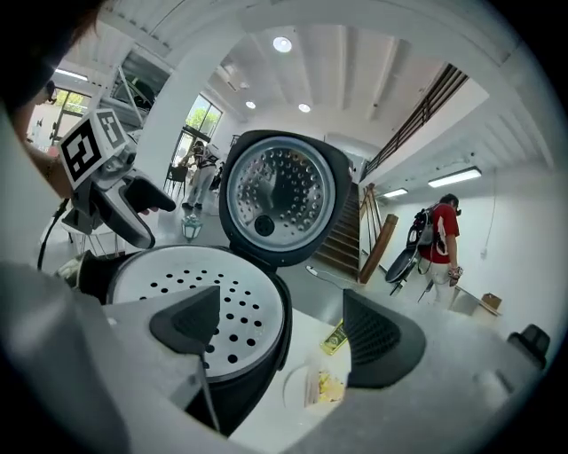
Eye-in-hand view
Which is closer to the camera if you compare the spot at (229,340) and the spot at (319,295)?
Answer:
the spot at (229,340)
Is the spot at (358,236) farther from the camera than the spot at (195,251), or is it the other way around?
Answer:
the spot at (358,236)
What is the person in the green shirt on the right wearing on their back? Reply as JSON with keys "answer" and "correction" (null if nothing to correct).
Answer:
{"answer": "a backpack", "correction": "the shirt is red, not green"}
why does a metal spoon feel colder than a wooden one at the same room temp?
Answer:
Metal conducts heat away from your hand faster than wood does.
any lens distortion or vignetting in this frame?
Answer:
Yes, it's a strong fisheye view with dark, vignetted corners.
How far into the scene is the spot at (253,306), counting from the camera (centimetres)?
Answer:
~21.2 centimeters
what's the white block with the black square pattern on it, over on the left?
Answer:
a fiducial marker cube
